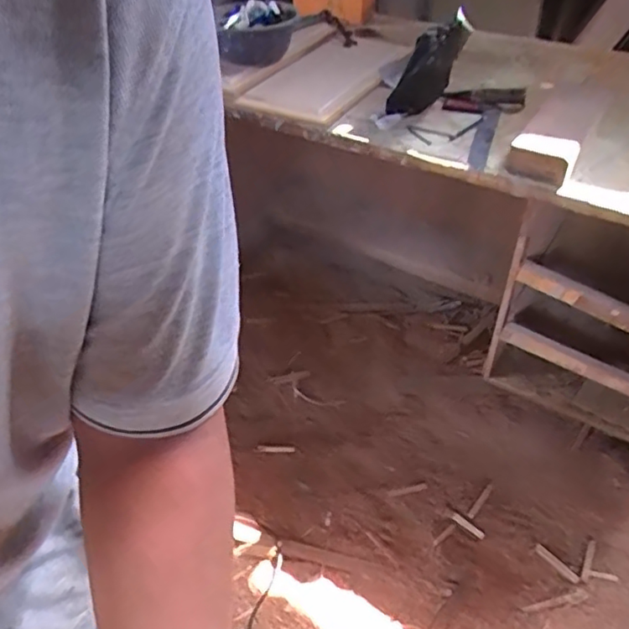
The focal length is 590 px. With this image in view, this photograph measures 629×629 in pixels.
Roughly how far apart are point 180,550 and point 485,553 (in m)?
1.214

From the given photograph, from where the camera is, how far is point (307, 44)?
1806 millimetres

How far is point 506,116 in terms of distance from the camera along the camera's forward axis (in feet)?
4.720

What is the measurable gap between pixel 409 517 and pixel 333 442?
0.307 meters

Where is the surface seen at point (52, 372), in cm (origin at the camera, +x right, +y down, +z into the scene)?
(-12.7, 2.8, 28.5)

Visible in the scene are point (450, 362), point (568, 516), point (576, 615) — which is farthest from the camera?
point (450, 362)

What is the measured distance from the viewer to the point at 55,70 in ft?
0.657

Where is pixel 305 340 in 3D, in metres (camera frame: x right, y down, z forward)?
(-0.029, 0.086, 1.927)

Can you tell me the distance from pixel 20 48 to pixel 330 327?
178.3 cm

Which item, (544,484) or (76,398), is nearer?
(76,398)

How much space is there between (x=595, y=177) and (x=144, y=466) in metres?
1.066

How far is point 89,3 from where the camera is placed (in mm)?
195

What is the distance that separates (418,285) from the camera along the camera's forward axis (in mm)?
2158

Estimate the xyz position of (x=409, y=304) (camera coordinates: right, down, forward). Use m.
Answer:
(0.334, -0.037, 2.072)

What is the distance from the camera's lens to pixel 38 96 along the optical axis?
0.200 metres

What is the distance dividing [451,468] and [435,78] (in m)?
0.967

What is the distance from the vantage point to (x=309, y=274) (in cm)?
218.1

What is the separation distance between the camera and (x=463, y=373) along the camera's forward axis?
1.775 metres

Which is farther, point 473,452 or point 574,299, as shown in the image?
point 473,452

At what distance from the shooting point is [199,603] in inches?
12.74

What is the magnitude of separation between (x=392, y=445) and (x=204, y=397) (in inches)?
52.82

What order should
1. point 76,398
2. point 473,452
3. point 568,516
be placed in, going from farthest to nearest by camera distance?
point 473,452 > point 568,516 > point 76,398

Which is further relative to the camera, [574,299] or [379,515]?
[379,515]
